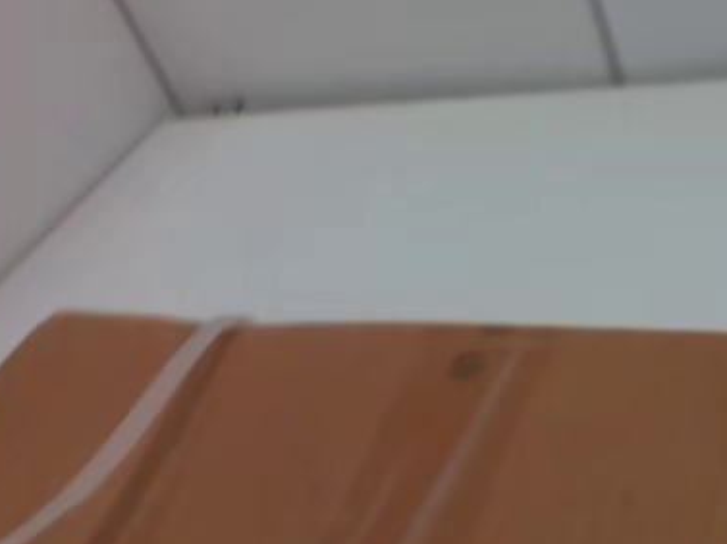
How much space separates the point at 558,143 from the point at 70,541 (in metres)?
0.342

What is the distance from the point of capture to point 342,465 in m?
0.518

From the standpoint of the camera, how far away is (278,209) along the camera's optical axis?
754 mm

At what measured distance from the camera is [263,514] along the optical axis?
51.2 centimetres

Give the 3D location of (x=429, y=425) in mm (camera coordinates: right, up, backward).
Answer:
(29, -67, -516)

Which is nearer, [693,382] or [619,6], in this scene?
[693,382]

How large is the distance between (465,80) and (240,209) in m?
0.175

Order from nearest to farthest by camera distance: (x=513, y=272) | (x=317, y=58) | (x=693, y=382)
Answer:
(x=693, y=382) → (x=513, y=272) → (x=317, y=58)

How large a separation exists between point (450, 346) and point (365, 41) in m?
0.321

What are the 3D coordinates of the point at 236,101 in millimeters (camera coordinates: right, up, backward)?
(-100, 134, -917)

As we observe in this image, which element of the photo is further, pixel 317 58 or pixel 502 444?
pixel 317 58

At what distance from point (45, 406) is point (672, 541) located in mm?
377

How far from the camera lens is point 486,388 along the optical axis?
517 mm

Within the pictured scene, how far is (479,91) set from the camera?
780 mm

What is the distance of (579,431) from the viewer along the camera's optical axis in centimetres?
47.2

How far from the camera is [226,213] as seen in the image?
779mm

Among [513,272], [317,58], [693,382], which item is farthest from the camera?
[317,58]

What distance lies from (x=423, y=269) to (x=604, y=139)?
135 millimetres

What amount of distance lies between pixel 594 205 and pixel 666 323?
12.2 centimetres

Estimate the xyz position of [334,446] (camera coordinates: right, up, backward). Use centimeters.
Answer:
(-1.3, -7.8, -52.8)

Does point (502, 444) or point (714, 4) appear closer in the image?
point (502, 444)

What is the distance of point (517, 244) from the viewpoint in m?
0.615

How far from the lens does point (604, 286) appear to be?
0.559 m
